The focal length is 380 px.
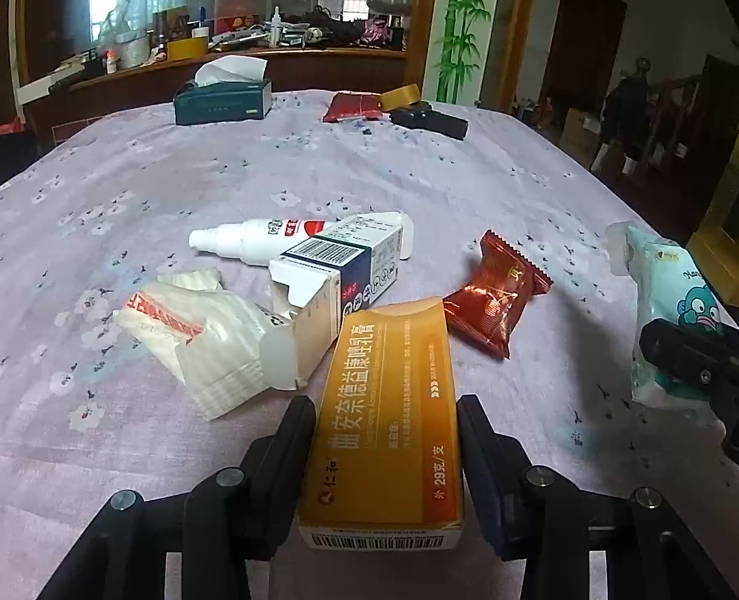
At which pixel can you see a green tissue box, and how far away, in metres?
(224, 98), 0.474 metres

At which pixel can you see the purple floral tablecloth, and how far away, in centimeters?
(114, 195), 31.0 centimeters

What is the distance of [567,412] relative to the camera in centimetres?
16.4

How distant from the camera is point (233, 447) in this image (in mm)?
143

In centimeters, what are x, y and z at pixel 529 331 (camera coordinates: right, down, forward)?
(9.5, 1.8, 20.8)

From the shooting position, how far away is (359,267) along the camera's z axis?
180 millimetres

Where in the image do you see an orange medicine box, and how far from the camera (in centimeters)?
[391, 421], 11.3 centimeters

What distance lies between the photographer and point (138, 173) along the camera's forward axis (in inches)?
13.86

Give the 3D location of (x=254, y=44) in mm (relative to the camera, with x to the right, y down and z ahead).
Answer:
(-298, -648, 758)

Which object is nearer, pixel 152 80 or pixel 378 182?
pixel 378 182

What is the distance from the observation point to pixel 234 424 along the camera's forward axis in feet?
0.50

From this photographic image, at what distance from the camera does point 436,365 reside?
0.437 feet

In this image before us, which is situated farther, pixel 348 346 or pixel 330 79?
pixel 330 79

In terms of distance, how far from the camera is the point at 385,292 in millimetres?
225

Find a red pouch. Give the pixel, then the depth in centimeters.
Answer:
(352, 107), 52.9 centimeters

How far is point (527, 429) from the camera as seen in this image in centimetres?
15.7

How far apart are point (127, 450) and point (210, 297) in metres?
0.08

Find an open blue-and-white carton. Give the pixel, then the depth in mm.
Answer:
(336, 275), 163 mm

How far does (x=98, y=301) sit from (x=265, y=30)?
882 millimetres

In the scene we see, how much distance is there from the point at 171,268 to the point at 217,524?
20.9 centimetres

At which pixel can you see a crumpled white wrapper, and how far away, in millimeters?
(193,338), 141 millimeters

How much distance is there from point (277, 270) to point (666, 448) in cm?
22.1

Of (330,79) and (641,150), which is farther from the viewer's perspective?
(641,150)
